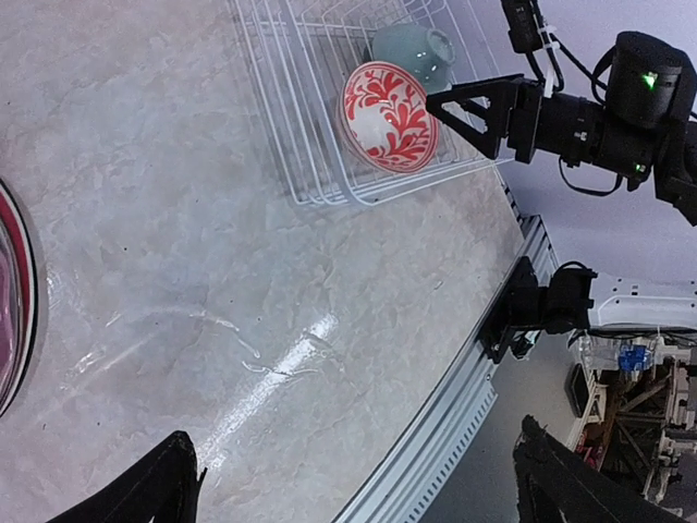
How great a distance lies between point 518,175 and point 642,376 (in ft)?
11.280

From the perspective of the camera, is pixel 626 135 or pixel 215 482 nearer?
pixel 626 135

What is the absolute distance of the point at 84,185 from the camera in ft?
0.822

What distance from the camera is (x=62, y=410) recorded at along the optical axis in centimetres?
22.4

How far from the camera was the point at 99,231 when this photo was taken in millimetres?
257

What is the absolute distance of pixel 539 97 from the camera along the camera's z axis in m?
0.266

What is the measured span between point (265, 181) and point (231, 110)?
0.077 meters

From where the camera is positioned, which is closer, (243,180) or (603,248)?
(243,180)

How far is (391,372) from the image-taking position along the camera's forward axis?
428 millimetres

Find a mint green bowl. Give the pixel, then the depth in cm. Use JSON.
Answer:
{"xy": [412, 49], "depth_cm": 40.2}

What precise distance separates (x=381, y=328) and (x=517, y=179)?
0.428 metres

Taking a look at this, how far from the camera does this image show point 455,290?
0.510 metres

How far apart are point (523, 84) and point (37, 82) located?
406 mm

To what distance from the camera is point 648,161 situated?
0.814 ft

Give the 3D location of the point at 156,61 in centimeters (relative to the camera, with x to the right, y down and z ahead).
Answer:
(-17.7, -18.3, 28.8)

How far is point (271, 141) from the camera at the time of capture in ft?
1.174

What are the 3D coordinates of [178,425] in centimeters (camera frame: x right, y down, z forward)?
(-14.3, 13.6, 28.1)

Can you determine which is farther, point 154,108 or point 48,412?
point 154,108
